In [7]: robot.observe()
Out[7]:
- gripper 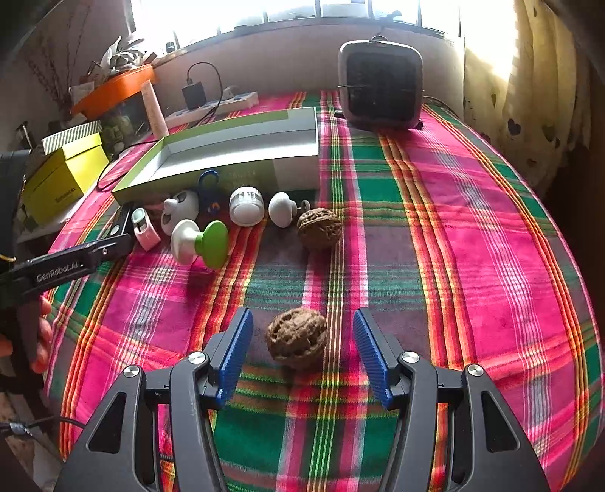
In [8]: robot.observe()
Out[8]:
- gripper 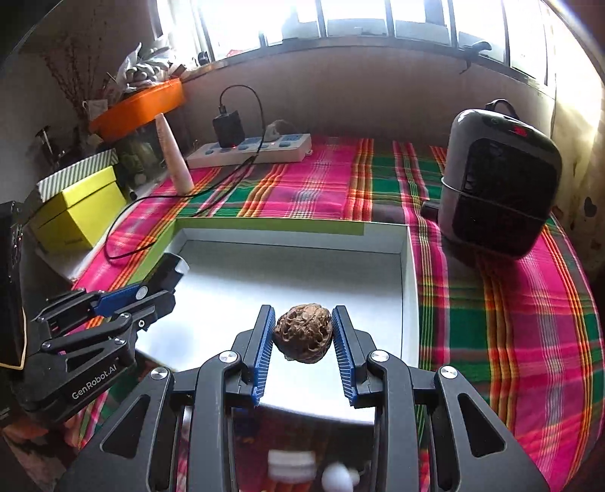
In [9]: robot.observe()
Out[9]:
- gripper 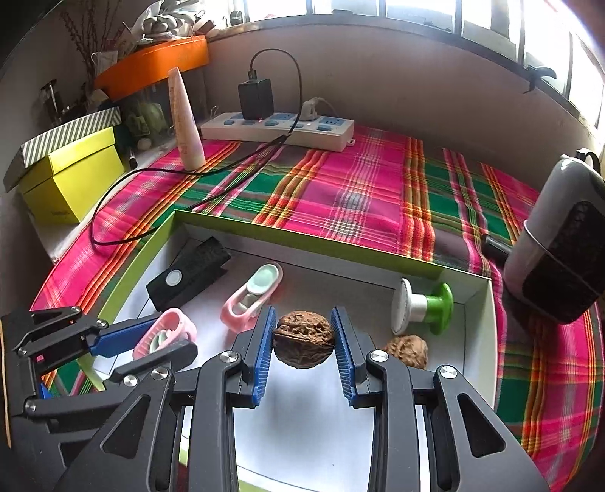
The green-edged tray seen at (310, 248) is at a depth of 14.9 cm.
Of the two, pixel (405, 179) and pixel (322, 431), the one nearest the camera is pixel (322, 431).
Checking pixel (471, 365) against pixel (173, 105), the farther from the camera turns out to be pixel (173, 105).
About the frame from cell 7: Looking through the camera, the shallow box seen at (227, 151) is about 27.6 cm away.
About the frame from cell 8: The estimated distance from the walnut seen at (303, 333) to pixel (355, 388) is 3.8 cm.
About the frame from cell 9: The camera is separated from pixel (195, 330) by 12.5 cm.
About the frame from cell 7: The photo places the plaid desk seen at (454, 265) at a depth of 13.7 cm.
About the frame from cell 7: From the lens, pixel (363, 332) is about 9.8 cm away.
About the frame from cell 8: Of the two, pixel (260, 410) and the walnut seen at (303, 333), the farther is pixel (260, 410).
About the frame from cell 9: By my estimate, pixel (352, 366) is 7.3 cm from the camera.
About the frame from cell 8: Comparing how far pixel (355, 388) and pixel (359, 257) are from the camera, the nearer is pixel (355, 388).
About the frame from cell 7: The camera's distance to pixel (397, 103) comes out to 24.4 cm.
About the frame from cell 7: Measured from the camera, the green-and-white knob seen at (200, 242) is 14.4 cm away.
